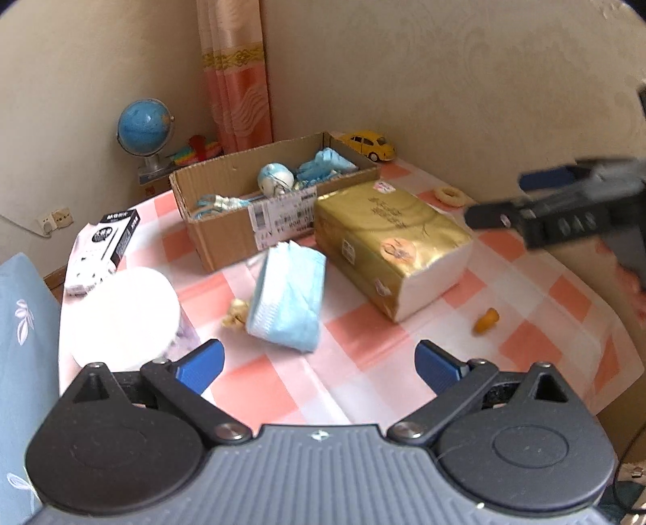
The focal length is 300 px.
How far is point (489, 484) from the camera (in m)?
0.039
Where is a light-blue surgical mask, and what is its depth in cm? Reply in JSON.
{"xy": [288, 296], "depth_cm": 22.6}
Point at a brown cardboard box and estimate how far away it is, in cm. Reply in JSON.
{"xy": [223, 239], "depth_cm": 28.5}
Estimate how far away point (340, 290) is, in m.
0.287
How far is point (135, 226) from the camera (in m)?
0.379
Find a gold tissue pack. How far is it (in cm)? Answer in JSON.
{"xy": [402, 252], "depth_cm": 23.3}
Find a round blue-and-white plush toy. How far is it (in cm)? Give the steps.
Pixel: (274, 177)
Edges: (258, 185), (292, 173)
Size in pixels = √((292 - 258)² + (185 - 173)²) = 36 px
True size ≈ 4.6 cm
Distance from the camera = focal length × true size / size in pixels = 300 × 4.6 / 36 = 38.3 cm
